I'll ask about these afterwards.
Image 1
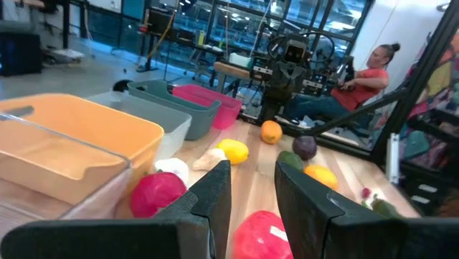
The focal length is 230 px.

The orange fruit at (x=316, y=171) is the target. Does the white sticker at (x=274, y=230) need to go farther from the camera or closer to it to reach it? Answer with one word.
farther
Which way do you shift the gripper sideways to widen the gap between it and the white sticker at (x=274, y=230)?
left
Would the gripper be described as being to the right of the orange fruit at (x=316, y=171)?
No.
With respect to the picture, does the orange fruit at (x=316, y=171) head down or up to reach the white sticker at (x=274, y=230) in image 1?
down
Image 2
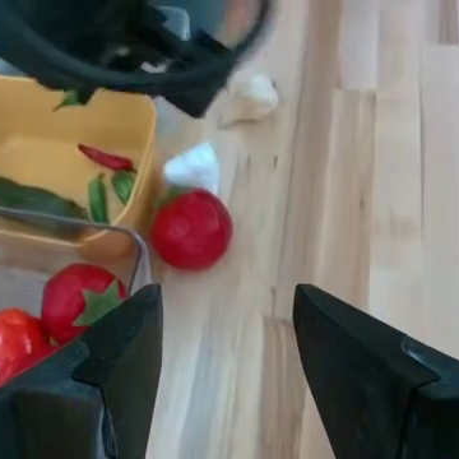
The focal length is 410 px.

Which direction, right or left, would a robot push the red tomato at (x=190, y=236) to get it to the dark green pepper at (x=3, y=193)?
left
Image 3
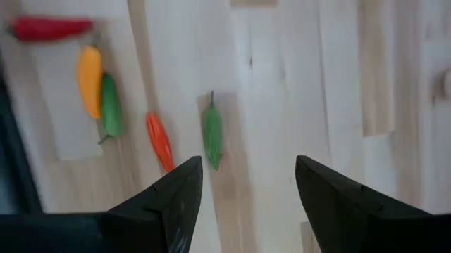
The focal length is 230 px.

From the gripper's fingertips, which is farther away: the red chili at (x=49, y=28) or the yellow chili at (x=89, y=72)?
red chili
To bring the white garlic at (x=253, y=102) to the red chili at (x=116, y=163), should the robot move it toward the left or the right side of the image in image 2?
left
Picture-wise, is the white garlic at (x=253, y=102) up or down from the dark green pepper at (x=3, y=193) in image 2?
up
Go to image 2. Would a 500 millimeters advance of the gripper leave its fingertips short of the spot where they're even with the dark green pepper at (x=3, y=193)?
No.
